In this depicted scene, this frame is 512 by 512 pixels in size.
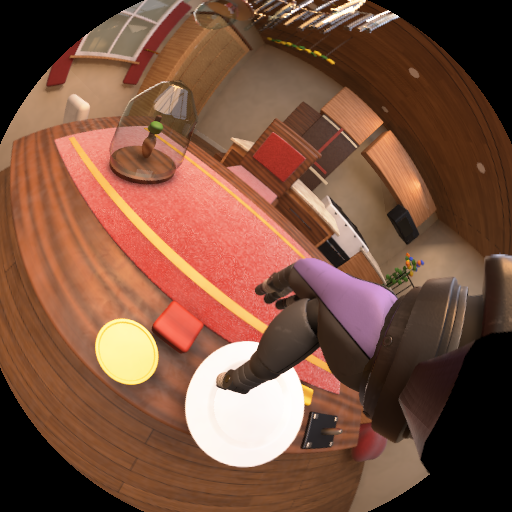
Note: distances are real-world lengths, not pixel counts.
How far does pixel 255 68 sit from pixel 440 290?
464.2cm

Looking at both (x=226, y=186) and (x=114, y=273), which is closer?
(x=114, y=273)

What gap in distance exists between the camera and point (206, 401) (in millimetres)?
179

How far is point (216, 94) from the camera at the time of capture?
2.556 m

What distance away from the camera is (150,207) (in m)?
0.382

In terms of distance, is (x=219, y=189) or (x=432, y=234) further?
(x=432, y=234)

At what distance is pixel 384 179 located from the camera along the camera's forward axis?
2097 millimetres

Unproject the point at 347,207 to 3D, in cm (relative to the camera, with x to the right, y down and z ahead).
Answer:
(206.4, -109.4, 330.5)

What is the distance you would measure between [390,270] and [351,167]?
104.78 inches

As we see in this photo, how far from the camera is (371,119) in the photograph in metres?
1.572

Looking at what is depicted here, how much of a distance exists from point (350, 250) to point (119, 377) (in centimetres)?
273.2

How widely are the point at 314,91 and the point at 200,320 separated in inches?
163.73

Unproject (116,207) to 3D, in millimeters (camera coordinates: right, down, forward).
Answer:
(-350, -122, 308)

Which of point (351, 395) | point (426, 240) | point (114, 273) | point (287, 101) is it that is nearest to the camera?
point (114, 273)

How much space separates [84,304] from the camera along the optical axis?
17.6 cm

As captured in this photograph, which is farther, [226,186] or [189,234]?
[226,186]

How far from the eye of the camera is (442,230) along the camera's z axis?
2.178 metres

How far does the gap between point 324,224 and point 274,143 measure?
1020 mm

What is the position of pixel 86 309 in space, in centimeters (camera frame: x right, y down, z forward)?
(-29.6, 9.3, 17.5)

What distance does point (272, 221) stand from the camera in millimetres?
777

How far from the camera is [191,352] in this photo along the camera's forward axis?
0.874 feet

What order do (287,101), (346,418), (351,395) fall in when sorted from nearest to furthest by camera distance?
1. (346,418)
2. (351,395)
3. (287,101)

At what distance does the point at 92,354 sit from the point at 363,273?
3.017 m
